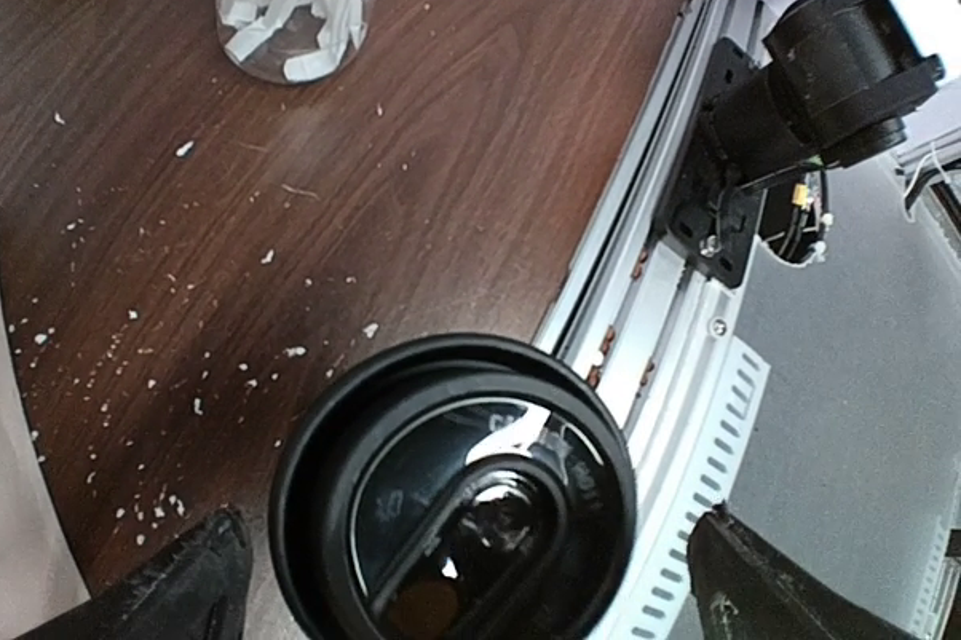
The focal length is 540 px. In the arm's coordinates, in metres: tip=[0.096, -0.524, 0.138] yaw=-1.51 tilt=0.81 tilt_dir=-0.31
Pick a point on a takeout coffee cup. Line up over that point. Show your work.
Takeout coffee cup: pixel (458, 497)
Spot straight below the gripper: (455, 538)
Gap right in the picture: about 0.001 m
Gap up in the picture: about 0.009 m
Picture right, in the arm's axes = (cos(yaw), sin(yaw)) = (cos(-1.51), sin(-1.51)) = (0.061, -0.998)
Picture up, in the arm's axes = (-sin(yaw), cos(yaw)) = (0.998, 0.061)
Move = gap right * picture right + gap up * picture up = 0.001 * (0.061, -0.998) + 0.009 * (0.998, 0.061) = (0.009, 0.000) m
Goal = tip + move = (0.096, -0.524) + (0.009, 0.000) = (0.105, -0.524) m
Length of the move = sqrt(0.009^2 + 0.000^2) = 0.009 m
Already lined up (within 0.02 m)? 0.009 < 0.02, so yes
